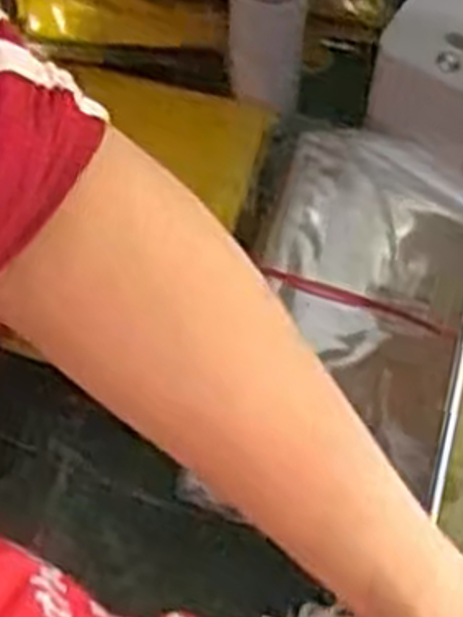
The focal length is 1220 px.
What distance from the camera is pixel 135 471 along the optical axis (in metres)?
0.935

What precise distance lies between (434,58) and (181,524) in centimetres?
41.6

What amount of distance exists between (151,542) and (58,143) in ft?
1.995

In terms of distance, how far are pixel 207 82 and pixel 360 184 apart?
0.605 feet

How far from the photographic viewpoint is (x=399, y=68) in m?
0.983

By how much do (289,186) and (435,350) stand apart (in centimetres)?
19.2

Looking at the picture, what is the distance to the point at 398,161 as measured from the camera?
0.995 meters

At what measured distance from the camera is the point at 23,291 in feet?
1.317

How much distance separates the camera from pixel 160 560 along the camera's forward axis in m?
0.931

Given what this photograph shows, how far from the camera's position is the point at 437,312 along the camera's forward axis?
3.088 feet

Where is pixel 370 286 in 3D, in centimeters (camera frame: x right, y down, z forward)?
(11.1, -1.8, 97.2)

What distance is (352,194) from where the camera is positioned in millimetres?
1001

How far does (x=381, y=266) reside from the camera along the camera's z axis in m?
0.973

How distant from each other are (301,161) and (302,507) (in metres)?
0.655

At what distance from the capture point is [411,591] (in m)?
0.381

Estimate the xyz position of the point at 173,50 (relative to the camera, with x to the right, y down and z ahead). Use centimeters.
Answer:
(-5.2, -23.1, 107.6)

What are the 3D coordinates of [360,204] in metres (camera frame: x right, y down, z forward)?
(0.106, -0.086, 0.997)
